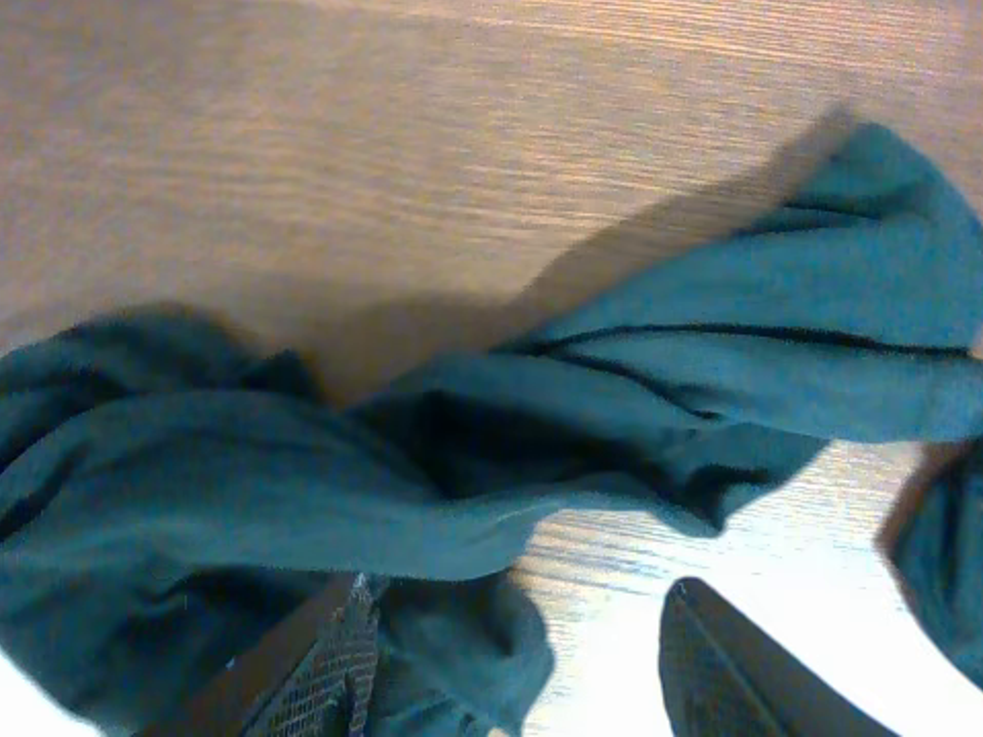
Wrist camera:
<question>How far forward must the end effector still travel before its fingertips come level with the dark cloth at x=154, y=489? (in centimeters) Just the number.</question>
<answer>14</answer>
<question>How far left or right should I steer the arm to line up with the dark cloth at x=154, y=489? (in centimeters) Just the number. Use signs: + is left.</question>
<answer>14</answer>
